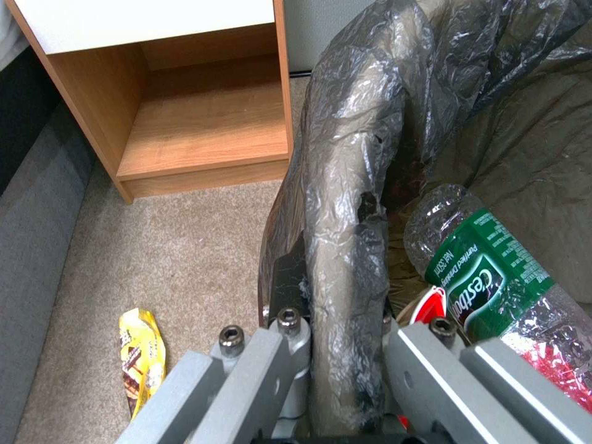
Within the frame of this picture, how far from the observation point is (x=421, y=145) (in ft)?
0.449

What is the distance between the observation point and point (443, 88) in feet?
0.428

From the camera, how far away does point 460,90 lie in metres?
0.136
